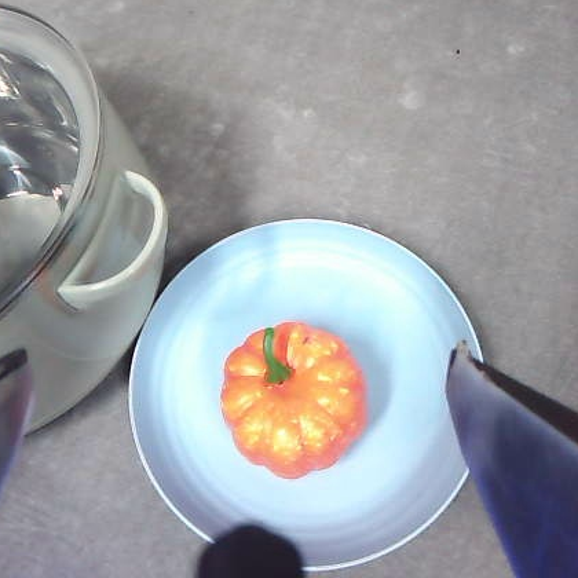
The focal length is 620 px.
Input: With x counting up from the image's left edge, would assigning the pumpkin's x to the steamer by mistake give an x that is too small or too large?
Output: Too large.
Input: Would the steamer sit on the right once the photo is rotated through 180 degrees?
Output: Yes.
